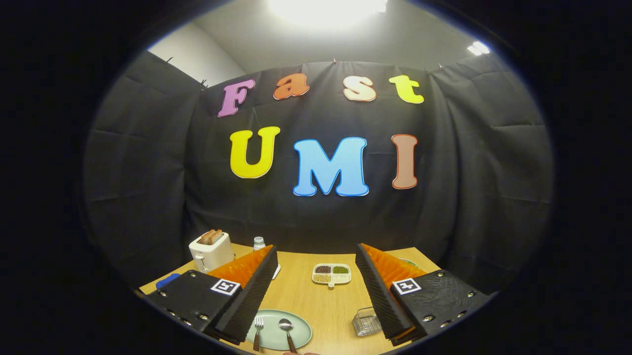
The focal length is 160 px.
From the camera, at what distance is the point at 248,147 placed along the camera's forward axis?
0.559 metres

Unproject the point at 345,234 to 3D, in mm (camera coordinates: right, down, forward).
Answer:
(88, 198, 525)

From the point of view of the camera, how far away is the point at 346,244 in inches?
20.63

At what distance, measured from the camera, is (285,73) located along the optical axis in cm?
53.8

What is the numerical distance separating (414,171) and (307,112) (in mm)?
454

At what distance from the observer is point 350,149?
1.682 ft

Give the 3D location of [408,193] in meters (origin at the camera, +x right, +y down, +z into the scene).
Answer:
(0.308, 0.038, 0.502)

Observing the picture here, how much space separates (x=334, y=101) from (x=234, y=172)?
1.576ft

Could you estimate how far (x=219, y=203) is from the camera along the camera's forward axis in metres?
0.569

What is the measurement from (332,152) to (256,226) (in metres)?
0.409

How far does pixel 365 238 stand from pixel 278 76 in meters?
0.832

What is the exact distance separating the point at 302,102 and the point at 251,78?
344 millimetres

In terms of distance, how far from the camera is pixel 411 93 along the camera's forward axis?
48.0 centimetres

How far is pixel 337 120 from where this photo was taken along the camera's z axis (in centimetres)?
52.4

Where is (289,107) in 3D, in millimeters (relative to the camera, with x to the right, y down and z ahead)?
(-115, -328, 538)

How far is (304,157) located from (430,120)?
1.705 feet

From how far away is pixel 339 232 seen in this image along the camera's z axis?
52.6cm

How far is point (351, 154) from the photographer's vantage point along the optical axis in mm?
512
